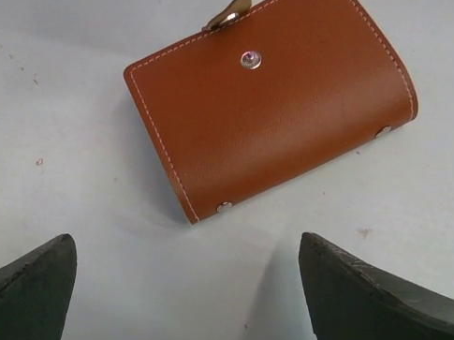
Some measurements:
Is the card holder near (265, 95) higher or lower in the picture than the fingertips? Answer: higher
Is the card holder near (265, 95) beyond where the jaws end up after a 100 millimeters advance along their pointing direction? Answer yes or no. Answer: no
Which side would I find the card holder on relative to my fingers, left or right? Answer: right
